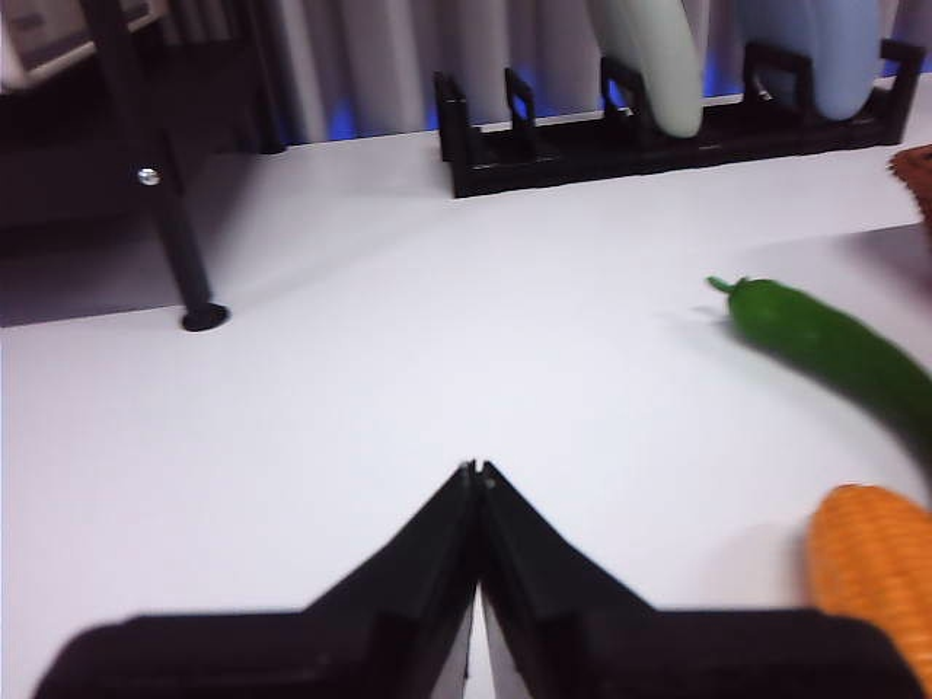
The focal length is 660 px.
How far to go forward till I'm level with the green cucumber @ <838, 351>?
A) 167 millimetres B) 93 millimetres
A) 167 millimetres
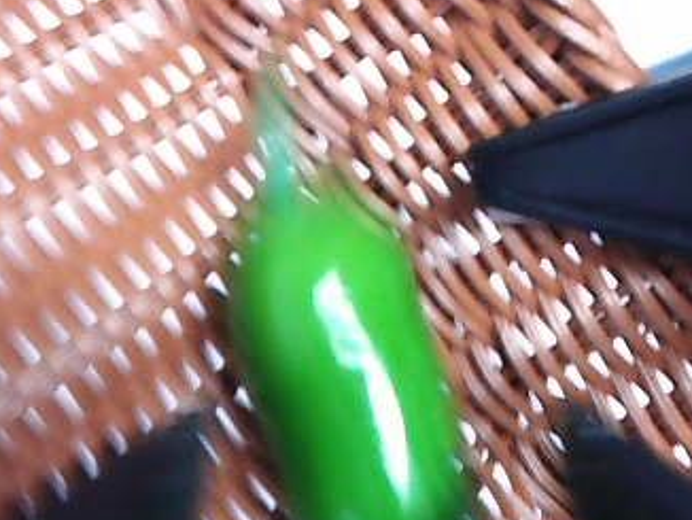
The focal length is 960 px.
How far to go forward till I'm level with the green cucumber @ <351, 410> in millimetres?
8 millimetres
